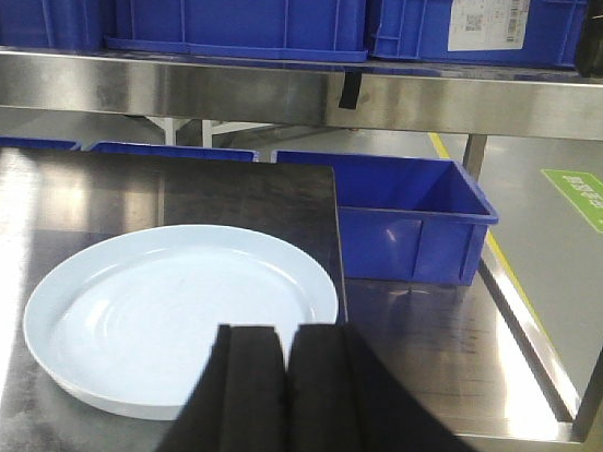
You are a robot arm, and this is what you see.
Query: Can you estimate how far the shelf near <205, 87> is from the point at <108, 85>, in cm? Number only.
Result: 10.6
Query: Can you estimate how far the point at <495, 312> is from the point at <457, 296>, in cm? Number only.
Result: 7.9
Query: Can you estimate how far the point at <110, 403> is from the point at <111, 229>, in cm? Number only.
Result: 21.4
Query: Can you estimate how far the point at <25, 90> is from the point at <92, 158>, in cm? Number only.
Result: 10.5
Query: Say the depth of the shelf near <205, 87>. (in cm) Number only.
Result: 58.2
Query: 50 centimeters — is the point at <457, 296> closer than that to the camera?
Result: no
